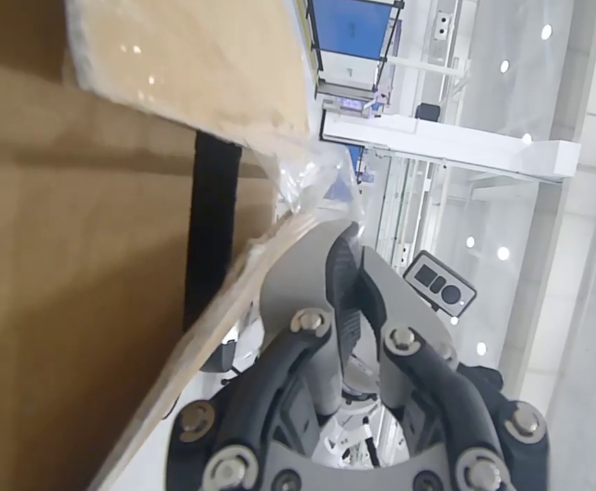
(1) depth from camera for the spot at (327, 6)
A rough figure will do. Tell me briefly.
Solution: 4.0 m or so.
(2) Is it more than 11 m from the camera to the spot at (542, 253)?
Solution: Nope
(3) i need the depth for the spot at (544, 114)
A rough figure will do. Tell me briefly.
Solution: About 6.8 m.
(4) What's the distance from my viewpoint to the spot at (470, 210)? A rough figure will do. Tell me briefly.
Solution: Somewhere near 8.1 m.
(5) What is the distance between the camera and the spot at (505, 336)? A rough figure will do. Tell me briefly.
Solution: Approximately 7.3 m.
(6) How much distance lies between the spot at (547, 290) and the spot at (542, 253), point to point? A rough figure will do. Tell me briefly.
Solution: 0.9 m or so.
(7) What's the distance from my viewpoint to the spot at (547, 290)? A rough figure will do. Tell me briefly.
Solution: Roughly 6.7 m from the viewpoint.
